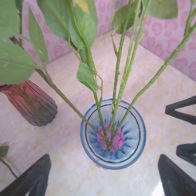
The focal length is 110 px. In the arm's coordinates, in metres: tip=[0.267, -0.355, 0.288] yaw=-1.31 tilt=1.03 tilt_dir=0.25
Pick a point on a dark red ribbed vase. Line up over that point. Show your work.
Dark red ribbed vase: pixel (32, 105)
Where the gripper would land: (101, 165)
Gap right in the picture: about -0.192 m
Gap up in the picture: about 0.143 m
Picture right, in the arm's axes = (cos(yaw), sin(yaw)) = (cos(-1.31), sin(-1.31)) = (0.258, -0.966)
Picture up, in the arm's axes = (-sin(yaw), cos(yaw)) = (0.966, 0.258)
Move = gap right * picture right + gap up * picture up = -0.192 * (0.258, -0.966) + 0.143 * (0.966, 0.258) = (0.089, 0.222) m
New position = tip + move = (0.267, -0.355) + (0.089, 0.222) = (0.356, -0.133) m
Length of the move = sqrt(0.089^2 + 0.222^2) = 0.239 m
Already lined up (within 0.02 m)? 0.239 >= 0.02, so no
